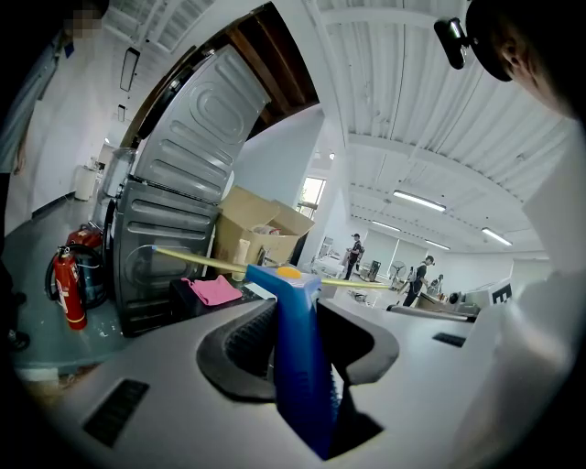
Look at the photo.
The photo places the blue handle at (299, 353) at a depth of 0.08 meters.
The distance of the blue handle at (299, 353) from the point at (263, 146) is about 2.12 meters.
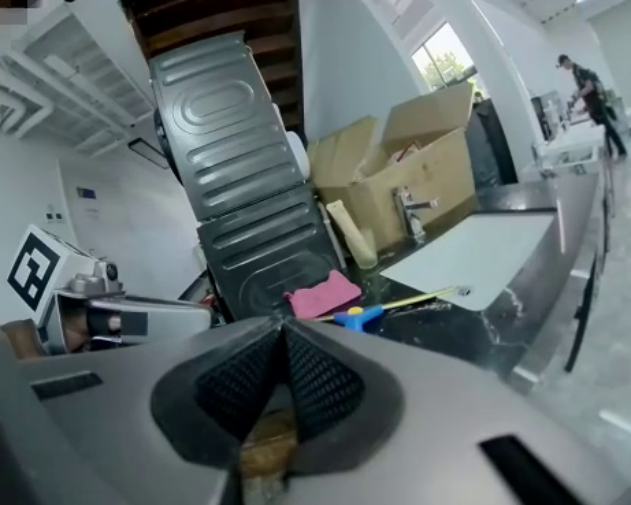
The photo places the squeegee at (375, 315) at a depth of 0.36 meters.
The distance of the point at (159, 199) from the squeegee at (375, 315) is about 4.18 meters.
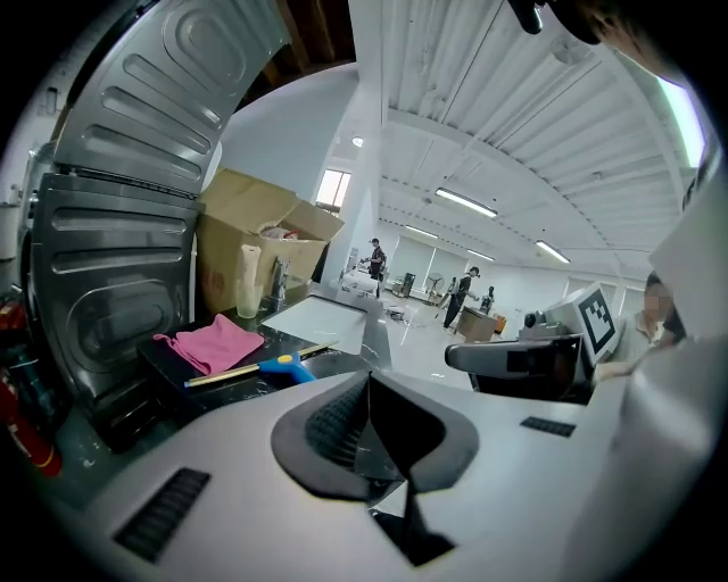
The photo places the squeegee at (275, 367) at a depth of 0.27 meters.
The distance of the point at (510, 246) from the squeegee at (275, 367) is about 5.21 meters.
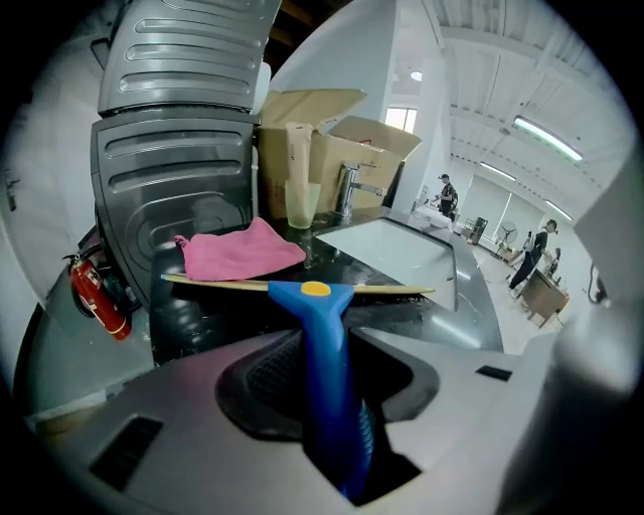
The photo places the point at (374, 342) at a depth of 0.07 meters.
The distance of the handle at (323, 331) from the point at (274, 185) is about 0.56 meters.
